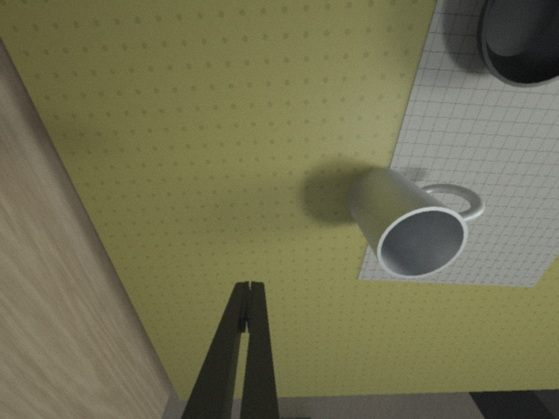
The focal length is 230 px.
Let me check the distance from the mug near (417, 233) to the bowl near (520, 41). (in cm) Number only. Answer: 20
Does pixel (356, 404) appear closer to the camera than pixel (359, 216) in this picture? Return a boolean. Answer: false
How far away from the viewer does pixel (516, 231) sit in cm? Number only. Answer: 32
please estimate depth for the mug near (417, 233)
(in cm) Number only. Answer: 26
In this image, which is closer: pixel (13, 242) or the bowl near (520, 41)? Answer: bowl near (520, 41)
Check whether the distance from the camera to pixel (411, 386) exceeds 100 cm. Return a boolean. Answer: false
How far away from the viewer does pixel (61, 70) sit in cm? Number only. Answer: 23
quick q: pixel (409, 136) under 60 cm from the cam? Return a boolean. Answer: true
